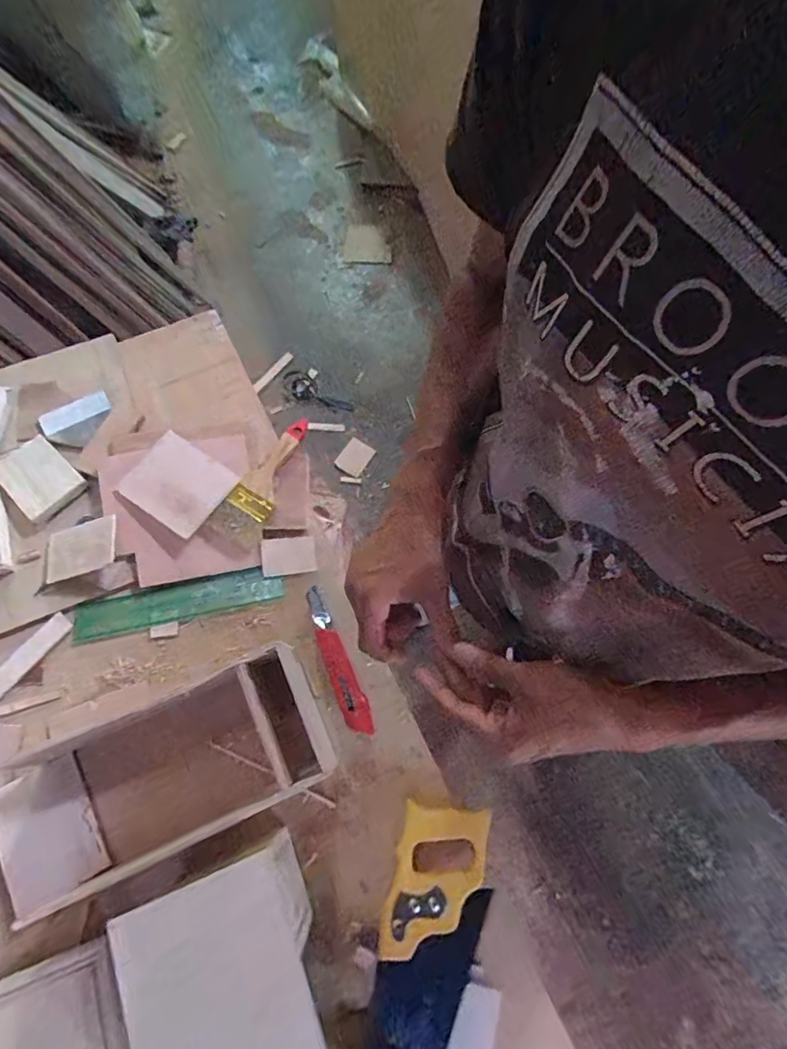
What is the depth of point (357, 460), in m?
1.554
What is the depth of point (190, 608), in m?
0.614
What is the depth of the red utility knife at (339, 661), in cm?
59.9
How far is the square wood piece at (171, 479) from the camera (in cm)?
62.9
